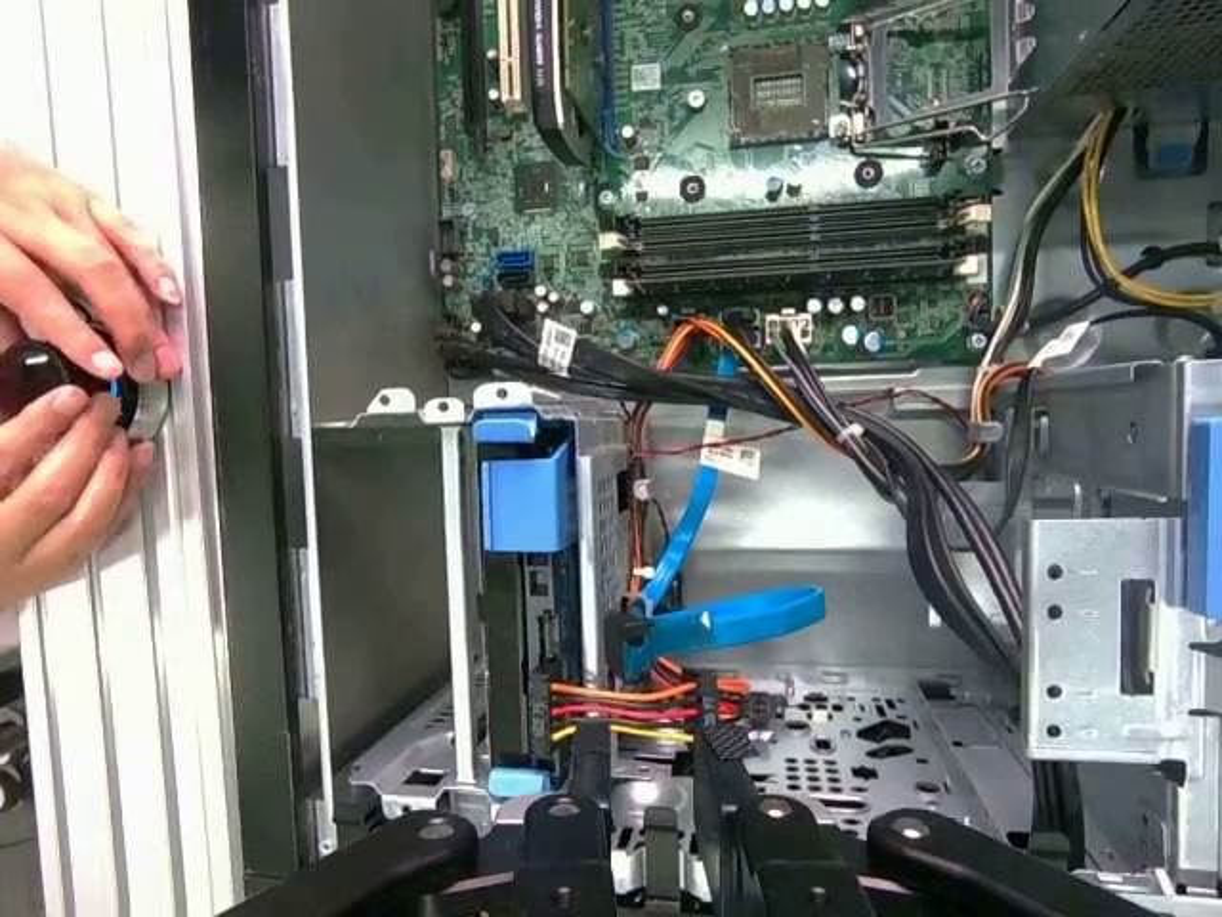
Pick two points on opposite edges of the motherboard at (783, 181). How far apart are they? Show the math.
True size ≈ 24.7 cm
Edge pixels: (440, 181), (997, 181)
Size in the image = 997 − 440 = 557 px
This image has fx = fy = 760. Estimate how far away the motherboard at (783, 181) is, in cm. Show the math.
Distance = focal length × true size ÷ size in the image = 760 × 24.7 ÷ 557 = 33.7 cm
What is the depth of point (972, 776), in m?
0.25
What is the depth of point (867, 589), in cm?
35.0
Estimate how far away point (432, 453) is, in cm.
36.4
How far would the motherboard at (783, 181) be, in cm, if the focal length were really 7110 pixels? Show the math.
Distance = focal length × true size ÷ size in the image = 7110 × 24.7 ÷ 557 = 315.3 cm
